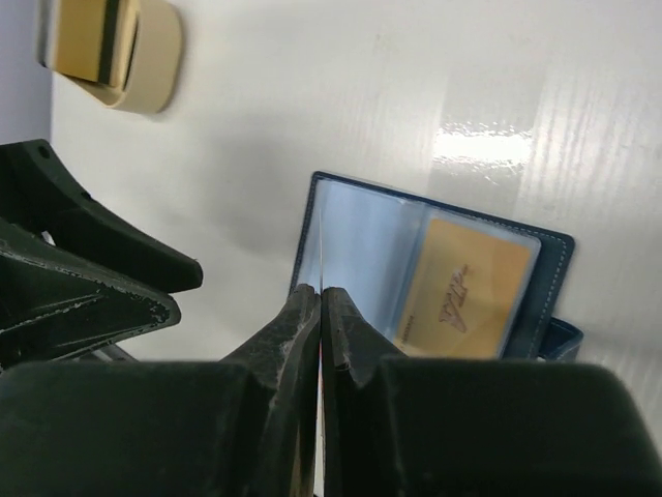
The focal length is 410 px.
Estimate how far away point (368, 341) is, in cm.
9.1
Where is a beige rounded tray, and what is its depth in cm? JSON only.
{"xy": [146, 92], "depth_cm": 34.2}
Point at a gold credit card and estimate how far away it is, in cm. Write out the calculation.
Location: (474, 268)
Endpoints: (413, 278), (516, 309)
Span in pixels = √((516 - 413)² + (309 - 278)²) = 108 px
True span ≈ 5.5 cm
Depth = focal length × true span / span in pixels = 410 × 5.5 / 108 = 20.9 cm
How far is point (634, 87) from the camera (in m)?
0.171
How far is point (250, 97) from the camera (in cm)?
30.7
